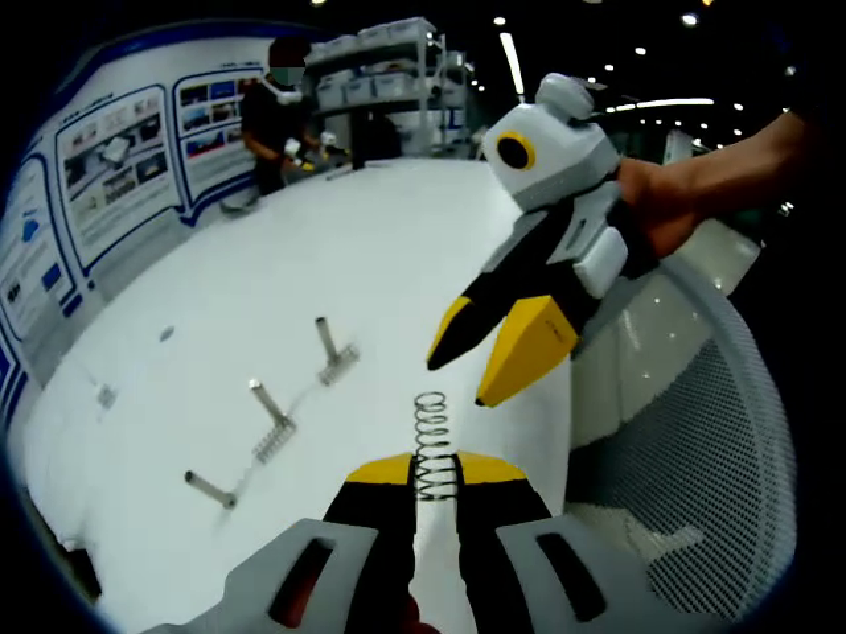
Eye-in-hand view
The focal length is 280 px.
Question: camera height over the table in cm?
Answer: Approx. 22.1 cm.

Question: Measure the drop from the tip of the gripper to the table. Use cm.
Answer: Approx. 10.1 cm.

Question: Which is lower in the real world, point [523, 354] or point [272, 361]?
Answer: Point [272, 361].

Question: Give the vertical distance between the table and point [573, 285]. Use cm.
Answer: Approx. 15.9 cm.

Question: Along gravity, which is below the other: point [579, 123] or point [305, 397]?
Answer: Point [305, 397].

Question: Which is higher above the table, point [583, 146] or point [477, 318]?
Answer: Point [583, 146].

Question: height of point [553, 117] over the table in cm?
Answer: Approx. 23.3 cm.

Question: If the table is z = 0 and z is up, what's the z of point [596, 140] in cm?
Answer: Approx. 22.4 cm.

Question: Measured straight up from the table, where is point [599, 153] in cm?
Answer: Approx. 21.7 cm.

